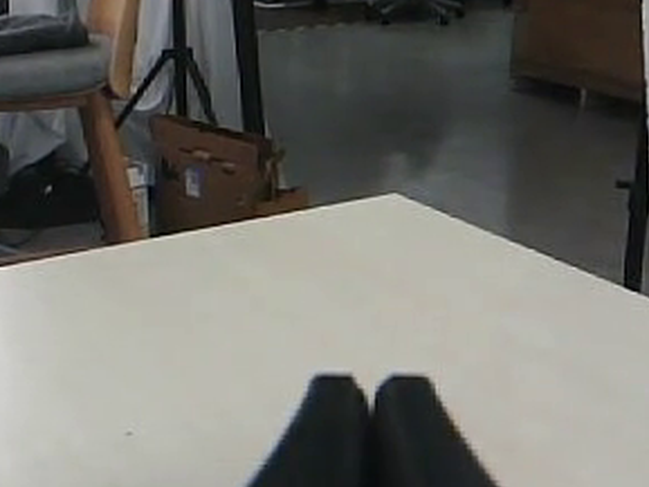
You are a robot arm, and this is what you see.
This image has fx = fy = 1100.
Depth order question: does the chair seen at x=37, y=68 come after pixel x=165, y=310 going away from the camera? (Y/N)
Y.
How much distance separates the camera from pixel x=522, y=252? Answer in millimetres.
1030 mm or so.
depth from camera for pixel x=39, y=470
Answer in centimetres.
Roughly 67.4 cm from the viewpoint.
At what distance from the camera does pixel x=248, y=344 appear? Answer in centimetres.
84.2 cm.
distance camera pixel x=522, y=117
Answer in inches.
Looks like 177.3 in.
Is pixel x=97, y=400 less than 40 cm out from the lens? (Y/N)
N.
